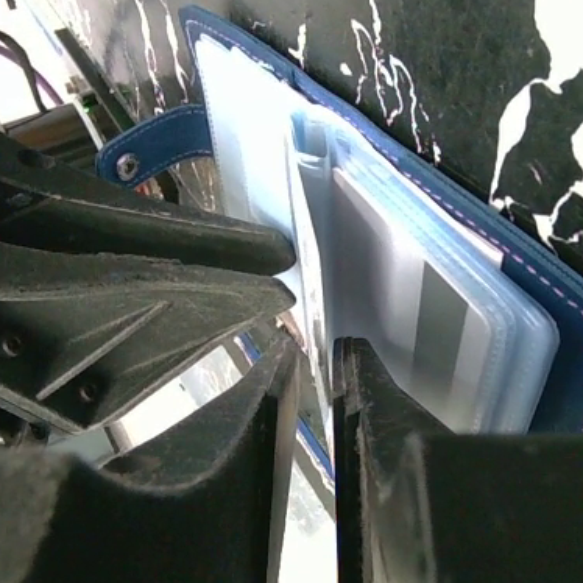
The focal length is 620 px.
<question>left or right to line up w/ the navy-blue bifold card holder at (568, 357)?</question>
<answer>right</answer>
